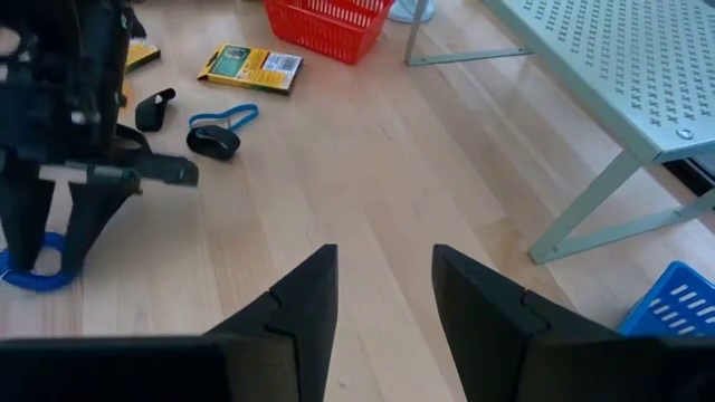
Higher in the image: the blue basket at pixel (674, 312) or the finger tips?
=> the finger tips
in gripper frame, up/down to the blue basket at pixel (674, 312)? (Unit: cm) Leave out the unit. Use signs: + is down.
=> 14
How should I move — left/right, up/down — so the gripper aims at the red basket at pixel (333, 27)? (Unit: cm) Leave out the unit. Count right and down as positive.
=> (-4, -10)
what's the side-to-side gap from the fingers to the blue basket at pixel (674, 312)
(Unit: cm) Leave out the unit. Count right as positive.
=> 25
